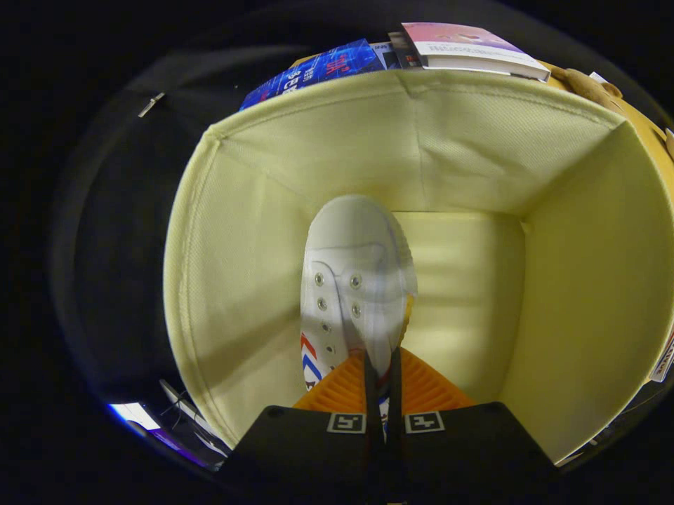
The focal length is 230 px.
**Please tell me the depth of the open storage box located at (x=246, y=231) as seen from the camera. (in cm) A rough figure will do.**
15 centimetres

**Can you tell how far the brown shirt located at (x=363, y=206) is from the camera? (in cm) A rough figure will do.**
This photo doesn't show any brown shirt.

**What distance is pixel (x=517, y=144) from the camera at? (in cm) A rough figure will do.**
8 centimetres

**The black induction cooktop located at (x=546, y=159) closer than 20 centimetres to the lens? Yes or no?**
I can't find the black induction cooktop in this picture.

